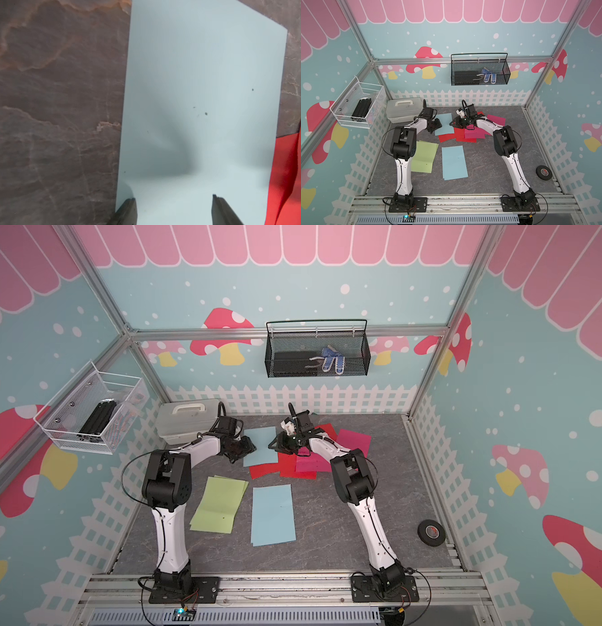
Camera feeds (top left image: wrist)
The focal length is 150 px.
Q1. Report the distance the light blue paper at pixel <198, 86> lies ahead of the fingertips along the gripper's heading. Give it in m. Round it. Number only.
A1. 0.05

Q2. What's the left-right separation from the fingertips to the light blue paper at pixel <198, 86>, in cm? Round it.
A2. right 2

